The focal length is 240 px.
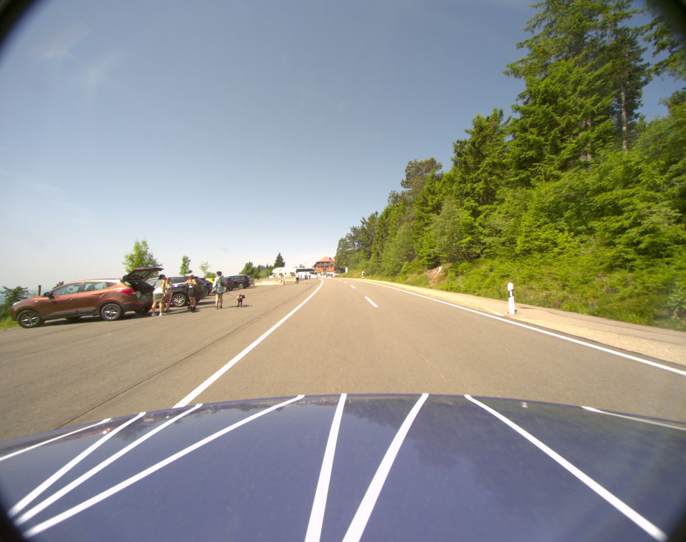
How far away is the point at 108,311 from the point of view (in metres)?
9.08

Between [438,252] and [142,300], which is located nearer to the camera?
[142,300]

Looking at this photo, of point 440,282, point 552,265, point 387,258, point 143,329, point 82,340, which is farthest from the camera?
point 387,258

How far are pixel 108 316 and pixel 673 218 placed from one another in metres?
18.8

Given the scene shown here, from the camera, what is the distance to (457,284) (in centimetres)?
1670

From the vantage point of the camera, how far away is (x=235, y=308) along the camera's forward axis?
1203 centimetres

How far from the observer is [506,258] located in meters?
16.6

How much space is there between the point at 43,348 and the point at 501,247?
22824 millimetres

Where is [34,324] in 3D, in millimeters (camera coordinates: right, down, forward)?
(-11322, 1857, 8812)

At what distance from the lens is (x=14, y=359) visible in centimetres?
539

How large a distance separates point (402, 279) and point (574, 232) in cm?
1851

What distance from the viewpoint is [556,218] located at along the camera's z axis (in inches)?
521

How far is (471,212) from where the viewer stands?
18.3 meters

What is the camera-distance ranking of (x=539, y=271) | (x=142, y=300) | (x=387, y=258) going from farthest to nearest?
1. (x=387, y=258)
2. (x=539, y=271)
3. (x=142, y=300)

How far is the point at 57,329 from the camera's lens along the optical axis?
9006 mm

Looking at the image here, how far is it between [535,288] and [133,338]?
1547 cm

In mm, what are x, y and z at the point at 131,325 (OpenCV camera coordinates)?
(-7754, 1896, 8791)

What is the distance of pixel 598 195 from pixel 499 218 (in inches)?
287

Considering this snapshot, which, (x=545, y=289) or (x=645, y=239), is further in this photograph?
(x=545, y=289)

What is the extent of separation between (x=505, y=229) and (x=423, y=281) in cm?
836

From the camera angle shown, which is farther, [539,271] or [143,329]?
[539,271]

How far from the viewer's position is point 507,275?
535 inches

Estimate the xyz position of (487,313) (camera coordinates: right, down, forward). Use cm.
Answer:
(519, 145, 875)
